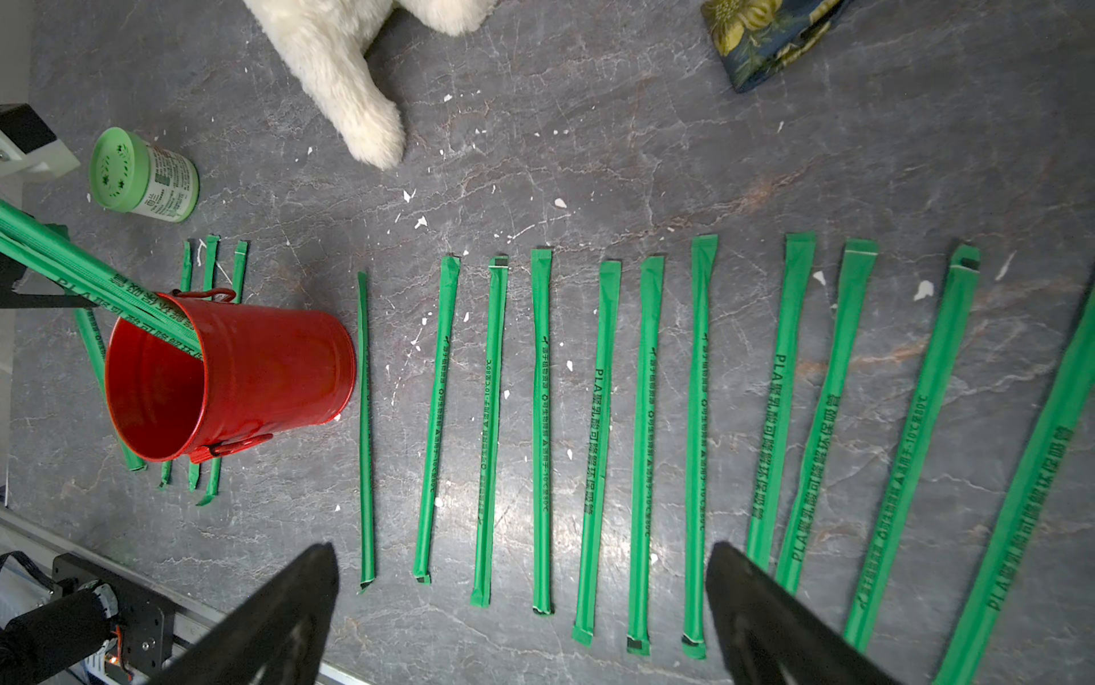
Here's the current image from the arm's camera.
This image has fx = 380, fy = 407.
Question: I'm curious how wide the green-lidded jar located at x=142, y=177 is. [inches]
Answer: 2.4 in

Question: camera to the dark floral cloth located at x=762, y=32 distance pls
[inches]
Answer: 8.3 in

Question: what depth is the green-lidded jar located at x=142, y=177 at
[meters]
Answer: 0.336 m

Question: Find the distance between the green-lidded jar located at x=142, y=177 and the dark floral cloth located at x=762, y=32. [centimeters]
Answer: 48.4 cm

